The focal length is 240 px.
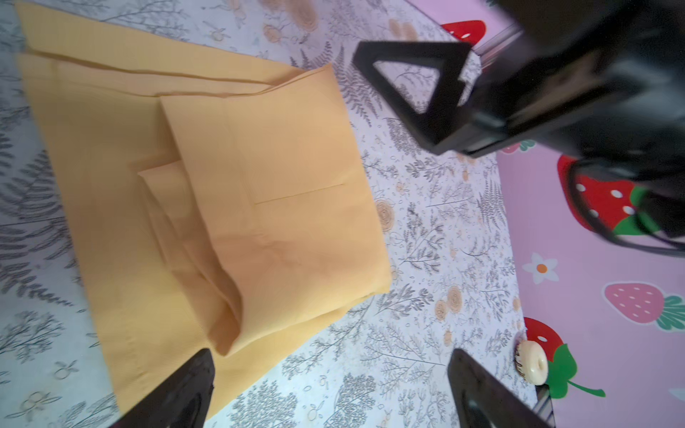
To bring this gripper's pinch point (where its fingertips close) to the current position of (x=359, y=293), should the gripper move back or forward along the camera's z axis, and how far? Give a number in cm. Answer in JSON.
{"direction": "forward", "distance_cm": 12.6}

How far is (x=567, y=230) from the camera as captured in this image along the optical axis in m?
0.47

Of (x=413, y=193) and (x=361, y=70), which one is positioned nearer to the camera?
(x=361, y=70)

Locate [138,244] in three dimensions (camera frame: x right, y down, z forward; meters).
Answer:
(-0.133, 0.013, 0.163)

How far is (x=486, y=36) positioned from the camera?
52.5 centimetres

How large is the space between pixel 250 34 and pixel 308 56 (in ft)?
0.21

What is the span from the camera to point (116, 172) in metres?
0.16

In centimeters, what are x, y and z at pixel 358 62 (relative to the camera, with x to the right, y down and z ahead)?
(1.5, -9.1, 14.4)

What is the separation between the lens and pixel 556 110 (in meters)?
0.09

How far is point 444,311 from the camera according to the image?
34.4 centimetres

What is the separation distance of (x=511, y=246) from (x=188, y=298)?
1.906 feet

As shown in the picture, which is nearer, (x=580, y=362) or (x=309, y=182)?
(x=309, y=182)

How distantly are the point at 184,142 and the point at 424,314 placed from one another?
0.32 meters

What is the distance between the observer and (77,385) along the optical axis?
0.14 metres

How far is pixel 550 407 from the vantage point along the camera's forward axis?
507 mm

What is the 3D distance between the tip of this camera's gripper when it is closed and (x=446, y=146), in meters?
0.13

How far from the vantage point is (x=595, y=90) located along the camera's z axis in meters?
0.08

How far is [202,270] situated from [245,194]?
0.211 ft

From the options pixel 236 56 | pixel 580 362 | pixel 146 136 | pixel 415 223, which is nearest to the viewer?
pixel 146 136

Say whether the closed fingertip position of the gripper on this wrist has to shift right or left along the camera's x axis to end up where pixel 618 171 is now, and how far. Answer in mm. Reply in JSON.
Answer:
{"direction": "right", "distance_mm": 123}

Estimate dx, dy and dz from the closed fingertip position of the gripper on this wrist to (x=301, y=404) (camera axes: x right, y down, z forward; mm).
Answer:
(-27, 99, 119)

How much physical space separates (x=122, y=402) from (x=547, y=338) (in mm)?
700

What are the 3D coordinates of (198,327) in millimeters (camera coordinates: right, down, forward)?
(-99, 72, 176)

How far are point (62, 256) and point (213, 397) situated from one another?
0.426 feet

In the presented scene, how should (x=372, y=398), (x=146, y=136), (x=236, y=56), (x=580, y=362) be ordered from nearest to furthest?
1. (x=146, y=136)
2. (x=236, y=56)
3. (x=372, y=398)
4. (x=580, y=362)

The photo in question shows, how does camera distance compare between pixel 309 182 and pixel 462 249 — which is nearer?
pixel 309 182

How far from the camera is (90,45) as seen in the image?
162 millimetres
